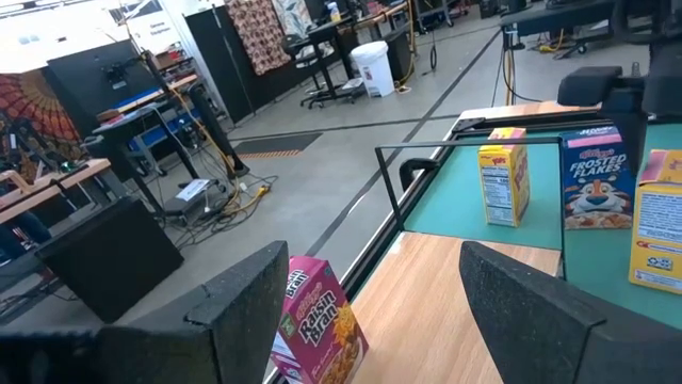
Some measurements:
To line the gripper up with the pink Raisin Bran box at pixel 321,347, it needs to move thirty millimetres left.
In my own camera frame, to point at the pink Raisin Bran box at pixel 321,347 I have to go down.
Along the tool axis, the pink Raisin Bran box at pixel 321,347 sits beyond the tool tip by one hundred twenty-nine millimetres.
